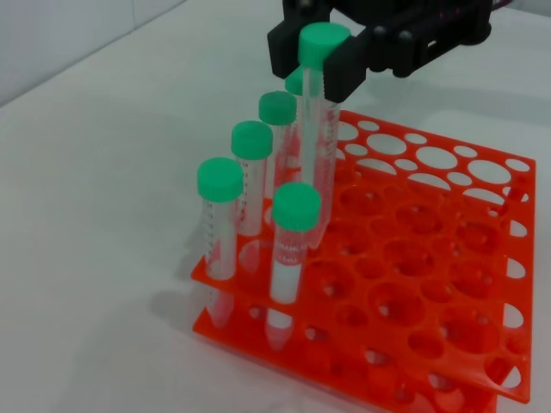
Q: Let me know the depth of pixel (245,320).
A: 0.307 meters
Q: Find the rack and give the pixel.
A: (430,293)
